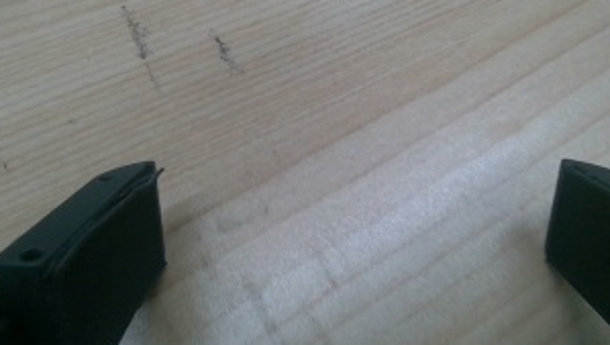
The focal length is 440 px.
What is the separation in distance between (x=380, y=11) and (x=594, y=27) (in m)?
0.062

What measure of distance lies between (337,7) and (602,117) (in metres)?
0.079

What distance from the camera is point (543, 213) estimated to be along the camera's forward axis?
0.103 metres

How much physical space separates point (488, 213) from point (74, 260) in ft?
0.282

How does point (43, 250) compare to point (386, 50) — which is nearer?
point (43, 250)

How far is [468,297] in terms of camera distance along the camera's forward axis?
0.096 meters

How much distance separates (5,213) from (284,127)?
2.78 inches

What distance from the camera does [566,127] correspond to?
0.369ft

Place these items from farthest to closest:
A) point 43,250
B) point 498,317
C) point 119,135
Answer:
point 119,135 → point 498,317 → point 43,250

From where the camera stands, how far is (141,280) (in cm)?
8.0

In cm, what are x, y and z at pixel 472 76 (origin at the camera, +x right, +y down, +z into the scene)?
(4.6, -2.6, 12.0)

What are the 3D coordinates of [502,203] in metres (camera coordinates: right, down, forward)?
(0.047, 0.007, 0.105)

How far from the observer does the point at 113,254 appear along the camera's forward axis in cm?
7.0

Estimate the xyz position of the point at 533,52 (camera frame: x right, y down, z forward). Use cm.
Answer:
(6.5, -3.4, 12.3)

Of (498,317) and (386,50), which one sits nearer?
(498,317)

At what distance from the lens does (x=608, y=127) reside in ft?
0.368

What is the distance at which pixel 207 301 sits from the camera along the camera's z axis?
0.097 m

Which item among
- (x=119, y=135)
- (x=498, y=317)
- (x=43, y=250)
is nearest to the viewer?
(x=43, y=250)

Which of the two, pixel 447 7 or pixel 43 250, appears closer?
pixel 43 250

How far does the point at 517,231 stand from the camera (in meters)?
0.102

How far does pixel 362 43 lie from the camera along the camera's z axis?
12.5 cm

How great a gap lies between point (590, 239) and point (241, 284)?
6.8 cm
